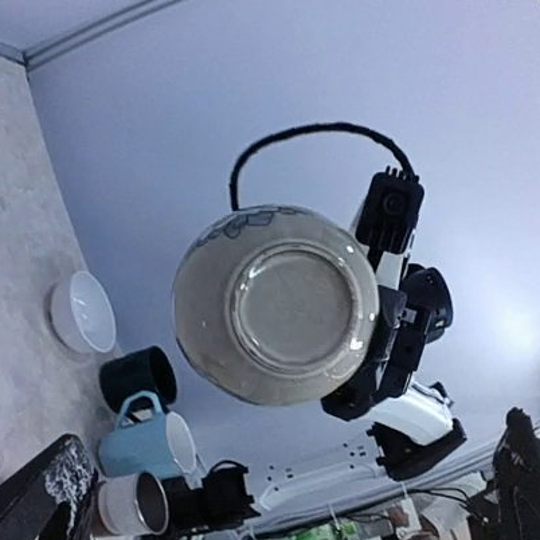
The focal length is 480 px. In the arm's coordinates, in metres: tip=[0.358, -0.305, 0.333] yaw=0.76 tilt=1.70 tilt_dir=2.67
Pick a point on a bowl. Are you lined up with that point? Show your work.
Bowl: pixel (273, 304)
Where the gripper would land if lowered straight down: left of the picture
Gap right in the picture ≈ -0.007 m (measured in the arm's xy plane; from this camera angle, the point appears right of the landing spot)
Gap up in the picture ≈ 0.118 m
Picture right, in the arm's axes = (cos(yaw), sin(yaw)) = (cos(0.76), sin(0.76)) = (0.725, 0.689)
Picture up, in the arm's axes = (-sin(yaw), cos(yaw)) = (-0.689, 0.725)
Move = gap right * picture right + gap up * picture up = -0.007 * (0.725, 0.689) + 0.118 * (-0.689, 0.725) = (-0.086, 0.081) m
New position = tip + move = (0.358, -0.305) + (-0.086, 0.081) = (0.272, -0.224) m
Length of the move = sqrt((-0.086)^2 + 0.081^2) = 0.118 m
Lined up (within 0.02 m)? 0.118 >= 0.02, so no
